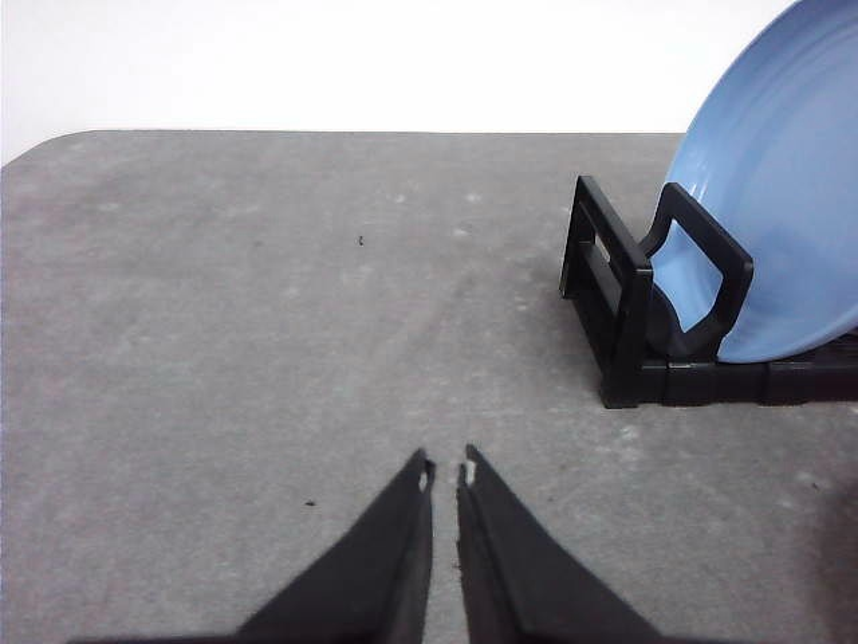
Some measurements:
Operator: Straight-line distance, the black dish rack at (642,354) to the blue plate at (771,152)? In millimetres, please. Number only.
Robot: 161
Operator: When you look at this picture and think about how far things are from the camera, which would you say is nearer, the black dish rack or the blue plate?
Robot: black dish rack
